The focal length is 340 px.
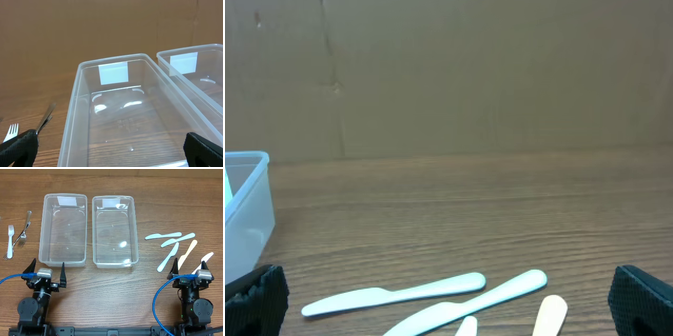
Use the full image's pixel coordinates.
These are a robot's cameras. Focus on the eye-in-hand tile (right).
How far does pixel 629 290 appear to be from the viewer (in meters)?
0.087

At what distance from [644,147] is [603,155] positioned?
3.83 inches

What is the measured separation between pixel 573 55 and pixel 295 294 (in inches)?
21.28

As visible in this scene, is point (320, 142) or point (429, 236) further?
point (320, 142)

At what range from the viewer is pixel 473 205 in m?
0.485

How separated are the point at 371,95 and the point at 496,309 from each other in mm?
399

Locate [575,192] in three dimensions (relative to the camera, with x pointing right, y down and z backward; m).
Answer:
(0.189, 0.036, -0.515)

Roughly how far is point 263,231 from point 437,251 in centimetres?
20.2

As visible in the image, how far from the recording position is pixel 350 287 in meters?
0.345

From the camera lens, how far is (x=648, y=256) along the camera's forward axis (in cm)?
38.7

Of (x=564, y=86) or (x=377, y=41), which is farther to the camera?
(x=564, y=86)

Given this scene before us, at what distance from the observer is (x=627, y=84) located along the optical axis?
61.4 centimetres

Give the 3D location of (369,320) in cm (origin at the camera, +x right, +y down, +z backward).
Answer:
(-7.1, 13.8, -31.0)

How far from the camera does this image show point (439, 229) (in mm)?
432

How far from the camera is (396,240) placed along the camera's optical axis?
1.352 ft

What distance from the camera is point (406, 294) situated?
1.096ft

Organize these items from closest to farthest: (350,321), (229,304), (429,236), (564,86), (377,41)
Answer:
(229,304) < (350,321) < (429,236) < (377,41) < (564,86)
